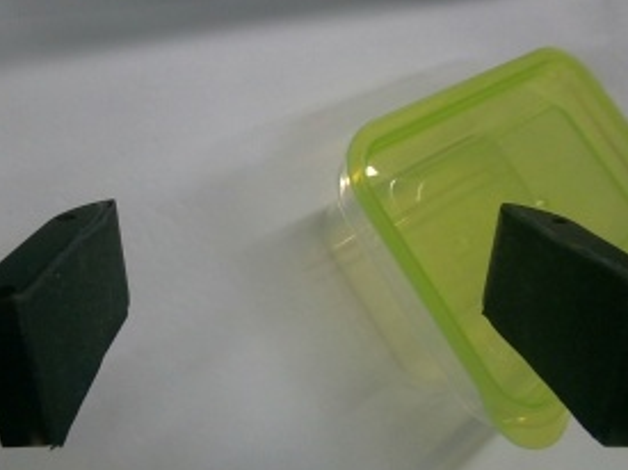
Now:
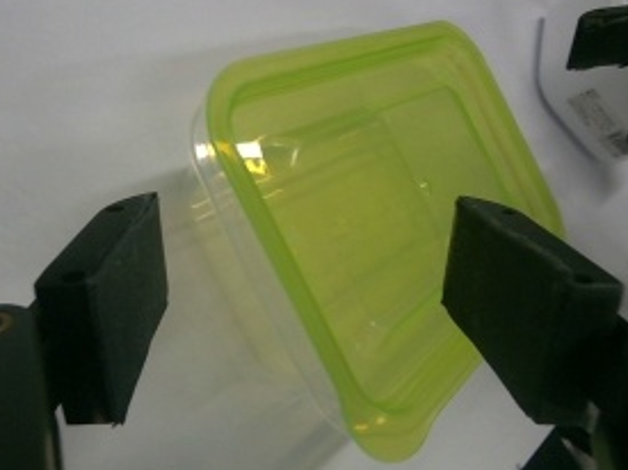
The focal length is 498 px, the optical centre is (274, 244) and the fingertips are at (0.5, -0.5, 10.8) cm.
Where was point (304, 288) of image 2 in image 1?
[444, 302]
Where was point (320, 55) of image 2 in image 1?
[438, 103]
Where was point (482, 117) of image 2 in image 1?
[599, 130]
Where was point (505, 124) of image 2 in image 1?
[623, 134]
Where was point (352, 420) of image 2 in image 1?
[495, 415]
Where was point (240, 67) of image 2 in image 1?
[373, 125]
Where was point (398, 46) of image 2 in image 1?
[507, 80]
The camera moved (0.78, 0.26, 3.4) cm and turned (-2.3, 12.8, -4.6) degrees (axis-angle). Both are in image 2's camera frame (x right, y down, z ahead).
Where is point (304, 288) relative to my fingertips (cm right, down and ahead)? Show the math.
Same point in image 1: (444, 302)
Lens distortion: small
Corrected for the turn = (444, 302) rotated by (2.3, -12.8, 4.6) degrees = (322, 288)
Disparity in x = 322 - 304 = 18 px
Pixels from centre = 322 - 274 = 48 px
Depth = (focal length * move right - pixels from centre * move ahead) / disparity = (498 * 0.78 - 48 * 3.4) / 18 = (388.44 - 163.2) / 18 = 225.24 / 18 = 12.5 cm
Right of the camera = (x - centre x) * depth / focal length = (304 - 274) * 12.5 / 498 = 0.8 cm
Down from the camera = (y - centre y) * depth / focal length = (288 - 244) * 12.5 / 498 = 1.1 cm
From the fingertips = (right, down, depth) - fingertips = (0.8, 1.1, 12.5) - (0.5, -0.5, 10.8) = (0.3, 1.6, 1.7) cm
If I closed now, would that point be between the fingertips? no
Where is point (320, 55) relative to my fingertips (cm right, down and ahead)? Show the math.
Same point in image 1: (438, 103)
Lens distortion: small
Corrected for the turn = (438, 103) rotated by (2.3, -12.8, 4.6) degrees = (334, 97)
Disparity in y = 97 - 55 = 42 px
Pixels from centre = 97 - 244 = -147 px
Depth = (focal length * move down - pixels from centre * move ahead) / disparity = (498 * 0.26 - (-147) * 3.4) / 42 = (129.48 - (-499.8)) / 42 = 629.28 / 42 = 15.0 cm
Right of the camera = (x - centre x) * depth / focal length = (320 - 274) * 15.0 / 498 = 1.4 cm
Down from the camera = (y - centre y) * depth / focal length = (55 - 244) * 15.0 / 498 = -5.7 cm
From the fingertips = (right, down, depth) - fingertips = (1.4, -5.7, 15.0) - (0.5, -0.5, 10.8) = (0.9, -5.2, 4.2) cm
If I closed now, would that point be between the fingertips? no
